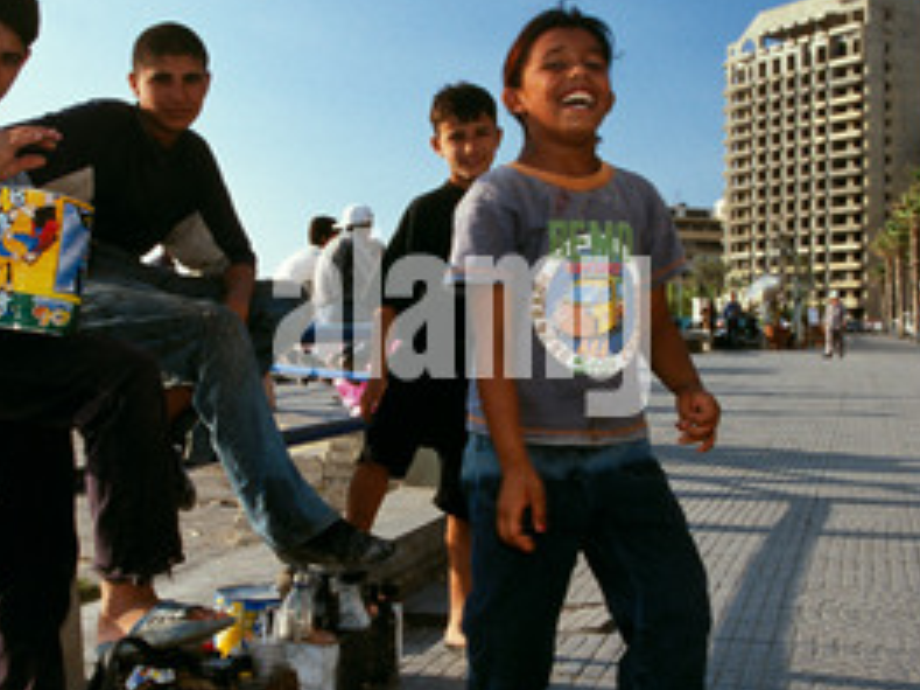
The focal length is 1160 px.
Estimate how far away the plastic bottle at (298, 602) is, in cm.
327.3
